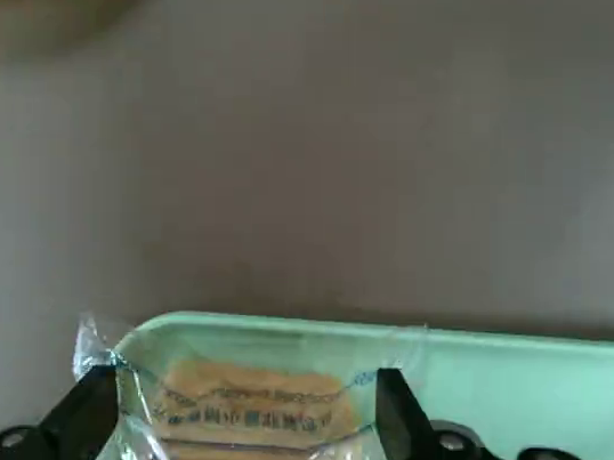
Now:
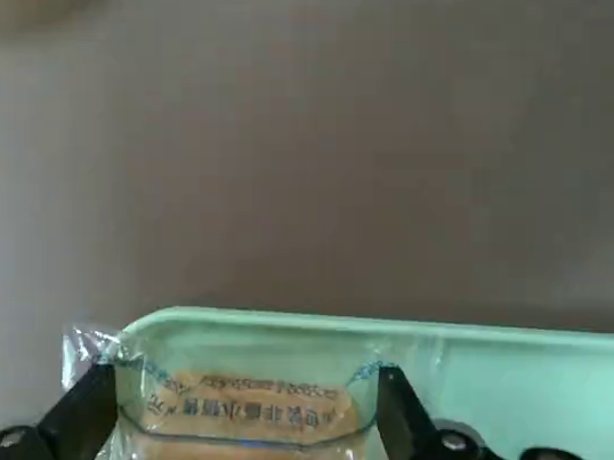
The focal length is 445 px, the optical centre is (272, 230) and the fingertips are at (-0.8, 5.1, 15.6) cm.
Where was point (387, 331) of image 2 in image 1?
[385, 336]
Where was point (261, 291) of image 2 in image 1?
[259, 297]
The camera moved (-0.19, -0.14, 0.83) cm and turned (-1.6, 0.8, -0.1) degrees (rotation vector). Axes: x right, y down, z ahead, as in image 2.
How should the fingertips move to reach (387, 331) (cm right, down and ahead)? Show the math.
Same point in image 1: (385, 336)
Lens distortion: small
With the camera's turn undone = (385, 336) rotated by (1.6, -0.8, 0.1) degrees = (378, 323)
Disparity in x = 378 - 387 = -9 px, too small to triangulate
Estimated depth ≈ 15.4 cm
Right of the camera = (x - centre x) × depth / focal length = (387 - 272) × 15.4 / 445 = 4.0 cm
Down from the camera = (y - centre y) × depth / focal length = (331 - 230) × 15.4 / 445 = 3.5 cm
Offset = (right, down, depth) - fingertips = (4.0, 3.5, 15.4) - (-0.8, 5.1, 15.6) = (4.8, -1.6, -0.2) cm
Would the fingertips close on that exact spot? maybe
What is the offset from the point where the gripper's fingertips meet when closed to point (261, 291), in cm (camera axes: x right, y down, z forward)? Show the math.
Same point in image 1: (259, 297)
Lens distortion: small
With the camera's turn undone = (259, 297) rotated by (1.6, -0.8, 0.1) degrees = (253, 284)
Disparity in x = 253 - 261 = -8 px, too small to triangulate
Estimated depth ≈ 16.3 cm
Right of the camera = (x - centre x) × depth / focal length = (261 - 272) × 16.3 / 445 = -0.4 cm
Down from the camera = (y - centre y) × depth / focal length = (291 - 230) × 16.3 / 445 = 2.2 cm
Offset = (right, down, depth) - fingertips = (-0.4, 2.2, 16.3) - (-0.8, 5.1, 15.6) = (0.4, -2.9, 0.7) cm
Would the fingertips close on that exact spot? no
